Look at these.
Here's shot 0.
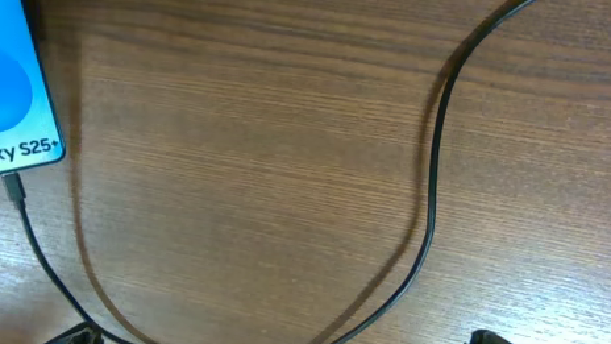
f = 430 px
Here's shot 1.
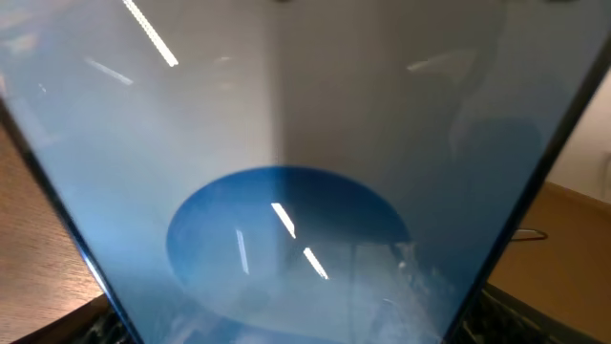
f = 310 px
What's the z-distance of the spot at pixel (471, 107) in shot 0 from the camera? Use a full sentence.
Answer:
The spot at pixel (471, 107) in shot 0 sits 261 mm from the camera.
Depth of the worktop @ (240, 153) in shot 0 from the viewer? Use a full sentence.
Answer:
The range from the camera to the worktop @ (240, 153) in shot 0 is 287 mm.
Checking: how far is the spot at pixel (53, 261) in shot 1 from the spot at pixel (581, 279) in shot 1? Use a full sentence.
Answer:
From the spot at pixel (53, 261) in shot 1 to the spot at pixel (581, 279) in shot 1 it is 1000 mm.
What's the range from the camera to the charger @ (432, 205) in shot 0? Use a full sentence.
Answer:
From where the picture was taken, the charger @ (432, 205) in shot 0 is about 269 mm away.
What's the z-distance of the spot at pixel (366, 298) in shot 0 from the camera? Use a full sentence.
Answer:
The spot at pixel (366, 298) in shot 0 appears at a camera distance of 282 mm.
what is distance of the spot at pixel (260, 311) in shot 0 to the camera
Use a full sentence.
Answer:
The spot at pixel (260, 311) in shot 0 is at a depth of 296 mm.
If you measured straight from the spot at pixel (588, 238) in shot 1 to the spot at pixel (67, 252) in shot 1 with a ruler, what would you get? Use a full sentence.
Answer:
distance from the spot at pixel (588, 238) in shot 1 to the spot at pixel (67, 252) in shot 1 is roughly 1033 mm
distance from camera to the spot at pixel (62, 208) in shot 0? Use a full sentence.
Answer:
From where the picture was taken, the spot at pixel (62, 208) in shot 0 is about 314 mm away.
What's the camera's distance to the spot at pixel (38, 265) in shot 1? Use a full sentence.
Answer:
Measured from the camera, the spot at pixel (38, 265) in shot 1 is 231 mm away.
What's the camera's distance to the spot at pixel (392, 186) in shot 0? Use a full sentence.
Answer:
The spot at pixel (392, 186) in shot 0 is at a depth of 273 mm.
